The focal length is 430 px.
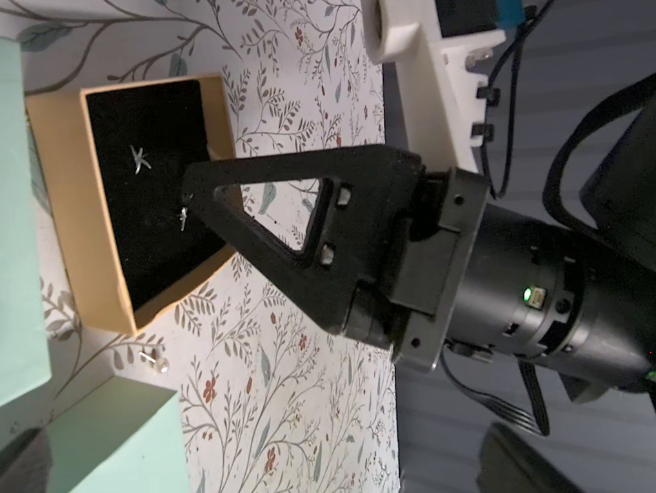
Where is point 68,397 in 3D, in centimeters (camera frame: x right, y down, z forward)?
(-10.4, 5.7, 16.6)

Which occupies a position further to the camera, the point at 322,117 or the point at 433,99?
the point at 322,117

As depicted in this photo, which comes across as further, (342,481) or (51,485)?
(342,481)

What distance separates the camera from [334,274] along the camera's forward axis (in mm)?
157

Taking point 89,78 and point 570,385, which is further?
point 570,385

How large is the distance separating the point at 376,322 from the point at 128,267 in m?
0.093

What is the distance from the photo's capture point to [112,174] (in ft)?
0.485

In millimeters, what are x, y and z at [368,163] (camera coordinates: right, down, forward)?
(13, -28, 153)

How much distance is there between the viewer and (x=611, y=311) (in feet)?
0.582

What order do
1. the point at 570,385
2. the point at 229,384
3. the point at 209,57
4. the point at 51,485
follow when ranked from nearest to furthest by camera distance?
the point at 51,485 → the point at 570,385 → the point at 209,57 → the point at 229,384

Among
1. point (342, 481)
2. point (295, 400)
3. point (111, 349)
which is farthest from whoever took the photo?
point (342, 481)

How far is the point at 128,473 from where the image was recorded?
0.151 metres

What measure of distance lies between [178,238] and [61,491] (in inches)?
3.64

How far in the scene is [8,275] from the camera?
0.349 feet

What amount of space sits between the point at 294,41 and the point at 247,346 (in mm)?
235

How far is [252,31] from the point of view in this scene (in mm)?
290

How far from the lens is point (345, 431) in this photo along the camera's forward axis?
506mm

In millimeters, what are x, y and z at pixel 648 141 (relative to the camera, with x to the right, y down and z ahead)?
(102, -33, 157)

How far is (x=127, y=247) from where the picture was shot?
0.509ft

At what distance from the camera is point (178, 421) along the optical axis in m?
0.177

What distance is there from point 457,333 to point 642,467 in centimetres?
67.4

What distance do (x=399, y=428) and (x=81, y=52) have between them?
772 millimetres

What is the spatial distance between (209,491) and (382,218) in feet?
0.664
